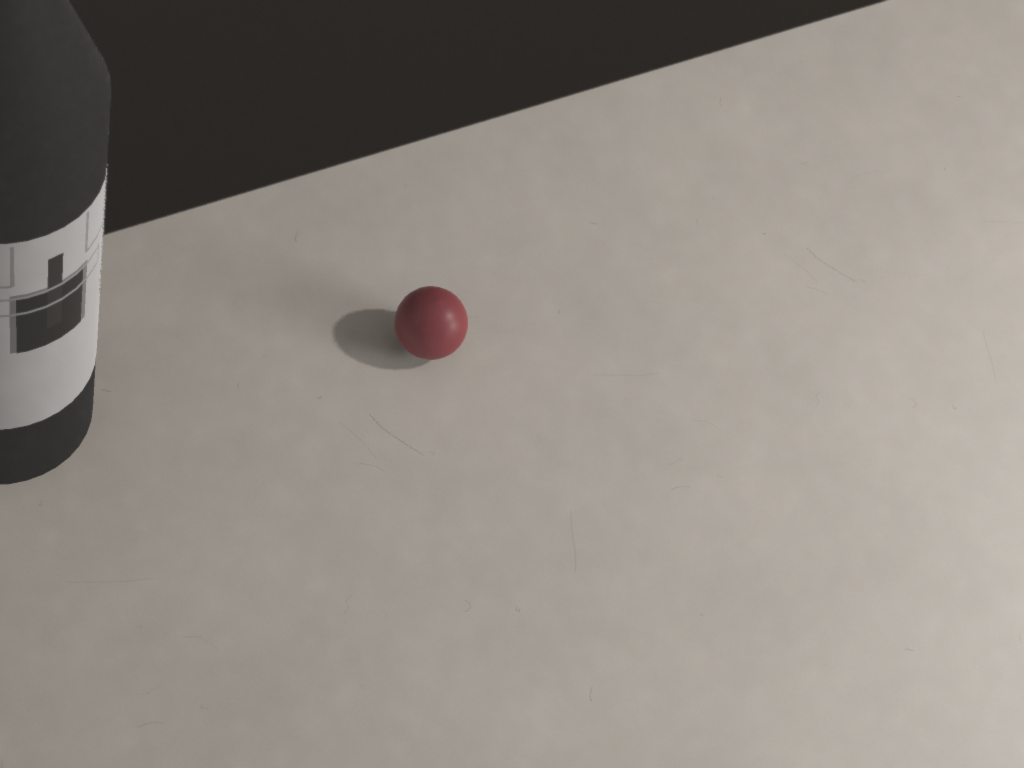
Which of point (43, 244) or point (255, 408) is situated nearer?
point (43, 244)

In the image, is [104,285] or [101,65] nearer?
[101,65]

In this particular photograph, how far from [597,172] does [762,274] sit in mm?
96

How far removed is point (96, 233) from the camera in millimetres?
596

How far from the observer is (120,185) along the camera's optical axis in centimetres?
124.1

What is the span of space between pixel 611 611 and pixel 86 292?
249 mm

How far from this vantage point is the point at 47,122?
1.740ft

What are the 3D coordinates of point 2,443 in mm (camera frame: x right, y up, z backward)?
(-194, -23, -654)

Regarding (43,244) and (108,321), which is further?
(108,321)

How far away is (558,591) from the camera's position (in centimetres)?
70.7

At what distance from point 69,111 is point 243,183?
79.1 centimetres

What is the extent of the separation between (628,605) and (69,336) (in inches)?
9.88

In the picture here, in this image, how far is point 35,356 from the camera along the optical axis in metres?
0.616

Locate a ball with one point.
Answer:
(431, 323)

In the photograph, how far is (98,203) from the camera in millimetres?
584

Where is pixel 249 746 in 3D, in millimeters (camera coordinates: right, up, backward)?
(-97, -135, -639)

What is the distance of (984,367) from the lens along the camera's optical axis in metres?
0.833

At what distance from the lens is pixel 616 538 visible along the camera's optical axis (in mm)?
729
